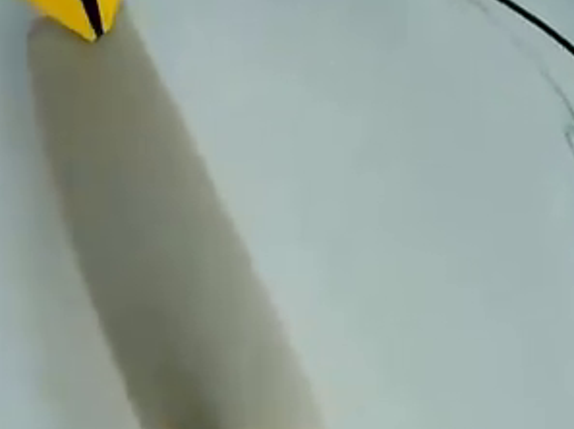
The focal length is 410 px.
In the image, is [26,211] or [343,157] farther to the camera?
[343,157]

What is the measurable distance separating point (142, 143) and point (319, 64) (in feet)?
0.365

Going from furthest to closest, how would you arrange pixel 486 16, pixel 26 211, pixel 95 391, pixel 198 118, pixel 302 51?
pixel 486 16 → pixel 302 51 → pixel 198 118 → pixel 26 211 → pixel 95 391

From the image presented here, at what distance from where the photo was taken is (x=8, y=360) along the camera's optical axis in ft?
0.422

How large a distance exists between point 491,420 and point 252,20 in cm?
25.4

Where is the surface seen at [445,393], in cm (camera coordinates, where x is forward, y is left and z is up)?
(16.2, -7.5, -7.7)

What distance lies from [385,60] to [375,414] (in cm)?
19.8

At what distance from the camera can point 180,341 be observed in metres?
0.145

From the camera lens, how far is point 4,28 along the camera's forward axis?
199 millimetres

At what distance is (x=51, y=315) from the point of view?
14.1 centimetres

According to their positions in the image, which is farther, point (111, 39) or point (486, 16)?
point (486, 16)

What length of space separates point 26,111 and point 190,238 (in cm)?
11.6

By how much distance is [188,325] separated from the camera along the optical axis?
0.485 ft

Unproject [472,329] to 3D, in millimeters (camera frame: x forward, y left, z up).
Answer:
(178, -92, -51)

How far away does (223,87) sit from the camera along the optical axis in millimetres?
202

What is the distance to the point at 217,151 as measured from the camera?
186mm

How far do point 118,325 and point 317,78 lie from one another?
0.533 ft

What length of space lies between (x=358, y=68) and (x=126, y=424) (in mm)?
218

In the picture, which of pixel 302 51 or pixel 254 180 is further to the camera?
pixel 302 51

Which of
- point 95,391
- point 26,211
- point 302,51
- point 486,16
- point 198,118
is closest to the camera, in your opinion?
point 95,391

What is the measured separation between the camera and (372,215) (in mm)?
189

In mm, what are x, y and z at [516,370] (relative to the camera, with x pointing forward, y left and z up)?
(175, -122, -73)

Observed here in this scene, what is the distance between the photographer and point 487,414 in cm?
16.3
